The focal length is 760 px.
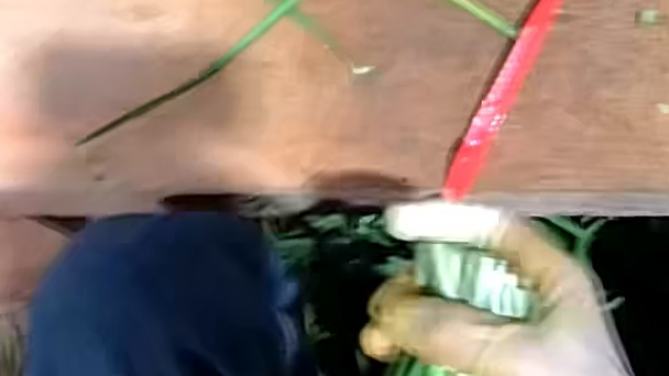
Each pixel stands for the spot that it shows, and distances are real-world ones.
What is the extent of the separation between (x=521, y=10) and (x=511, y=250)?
195mm

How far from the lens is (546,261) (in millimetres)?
295

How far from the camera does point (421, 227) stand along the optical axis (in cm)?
31.0

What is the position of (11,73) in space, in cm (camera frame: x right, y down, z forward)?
(-18.6, -6.7, 46.3)

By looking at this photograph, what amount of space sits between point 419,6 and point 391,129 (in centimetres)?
7.9

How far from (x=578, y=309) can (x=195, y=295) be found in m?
0.20

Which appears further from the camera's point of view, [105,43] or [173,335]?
[105,43]

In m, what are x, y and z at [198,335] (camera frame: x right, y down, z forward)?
(-0.066, 0.074, 0.391)

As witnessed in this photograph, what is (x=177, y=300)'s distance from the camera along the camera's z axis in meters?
0.39

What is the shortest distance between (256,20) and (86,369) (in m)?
0.22

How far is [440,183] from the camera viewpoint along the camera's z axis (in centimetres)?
42.6

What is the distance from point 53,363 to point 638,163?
1.064 feet

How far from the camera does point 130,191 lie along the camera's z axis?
44.2 cm

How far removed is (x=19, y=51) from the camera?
0.47m

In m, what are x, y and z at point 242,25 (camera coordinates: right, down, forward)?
(-0.053, -0.097, 0.460)

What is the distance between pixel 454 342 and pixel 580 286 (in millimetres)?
62

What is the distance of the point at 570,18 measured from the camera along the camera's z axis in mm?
436

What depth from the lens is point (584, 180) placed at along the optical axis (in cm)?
42.1

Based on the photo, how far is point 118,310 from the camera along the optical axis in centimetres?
38.5
